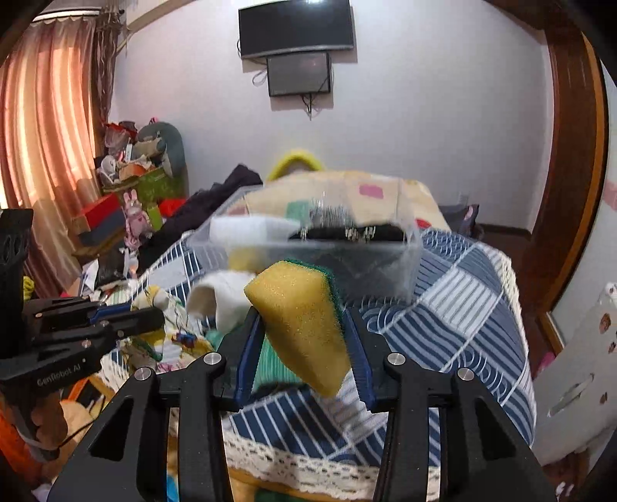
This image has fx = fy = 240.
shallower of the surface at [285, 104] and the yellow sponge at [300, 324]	The yellow sponge at [300, 324].
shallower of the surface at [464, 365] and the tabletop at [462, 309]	The surface at [464, 365].
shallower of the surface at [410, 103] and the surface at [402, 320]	The surface at [402, 320].
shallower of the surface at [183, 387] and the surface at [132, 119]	The surface at [183, 387].
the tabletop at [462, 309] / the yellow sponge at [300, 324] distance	20.4 cm.
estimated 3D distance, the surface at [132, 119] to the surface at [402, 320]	237.4 cm.
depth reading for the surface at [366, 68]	111.8 cm.
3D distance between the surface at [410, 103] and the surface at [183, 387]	170.4 cm.
